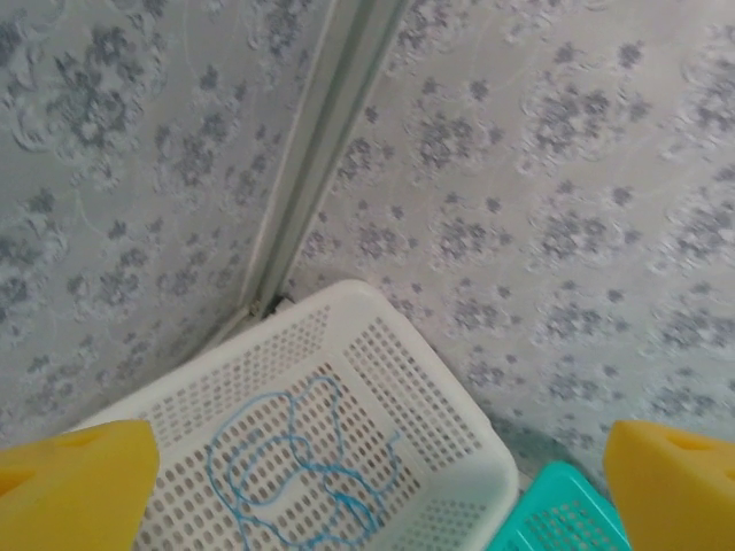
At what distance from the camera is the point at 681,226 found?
0.286m

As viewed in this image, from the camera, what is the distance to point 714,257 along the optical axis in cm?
28.9

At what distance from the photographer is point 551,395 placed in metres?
0.446

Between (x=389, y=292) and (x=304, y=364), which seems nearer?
(x=389, y=292)

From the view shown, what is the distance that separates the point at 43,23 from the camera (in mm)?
125

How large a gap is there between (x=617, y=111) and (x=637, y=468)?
9.53 inches

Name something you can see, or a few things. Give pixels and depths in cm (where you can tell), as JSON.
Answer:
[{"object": "white basket", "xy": [454, 390], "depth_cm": 44.5}, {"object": "light blue cable", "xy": [287, 471]}]

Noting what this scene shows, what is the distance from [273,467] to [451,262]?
0.867ft

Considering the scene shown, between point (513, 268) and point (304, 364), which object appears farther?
point (304, 364)

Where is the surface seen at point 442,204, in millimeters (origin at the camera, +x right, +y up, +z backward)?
(56, 58, -365)

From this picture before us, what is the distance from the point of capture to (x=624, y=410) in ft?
1.352

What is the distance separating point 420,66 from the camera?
301 mm

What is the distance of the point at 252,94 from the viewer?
25.1 centimetres

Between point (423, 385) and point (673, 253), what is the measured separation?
0.836 feet

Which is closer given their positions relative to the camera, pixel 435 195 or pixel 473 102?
pixel 473 102

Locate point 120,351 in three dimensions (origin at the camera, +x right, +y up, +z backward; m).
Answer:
(-0.182, -0.054, -0.322)

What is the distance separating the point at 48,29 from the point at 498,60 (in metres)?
0.234

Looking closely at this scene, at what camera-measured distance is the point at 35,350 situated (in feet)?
0.737
